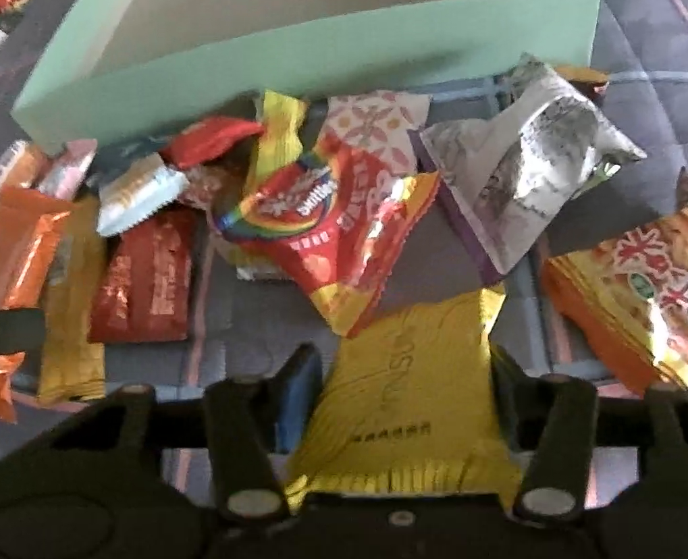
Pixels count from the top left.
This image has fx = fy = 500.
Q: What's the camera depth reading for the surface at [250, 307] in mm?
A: 241
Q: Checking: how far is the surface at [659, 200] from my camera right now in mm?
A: 211
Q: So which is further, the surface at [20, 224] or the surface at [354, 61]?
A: surface at [354, 61]
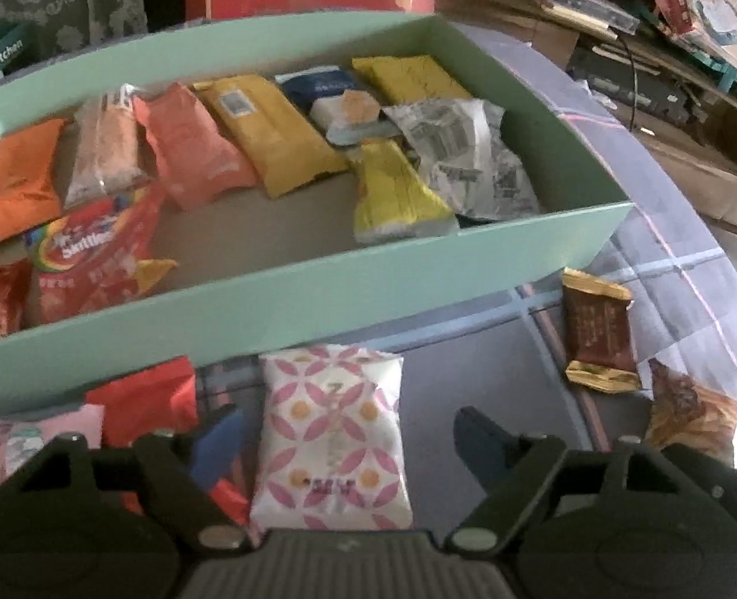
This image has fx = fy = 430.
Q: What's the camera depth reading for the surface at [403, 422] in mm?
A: 181
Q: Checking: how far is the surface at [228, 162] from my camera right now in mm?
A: 235
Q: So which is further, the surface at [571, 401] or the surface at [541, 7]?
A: surface at [541, 7]
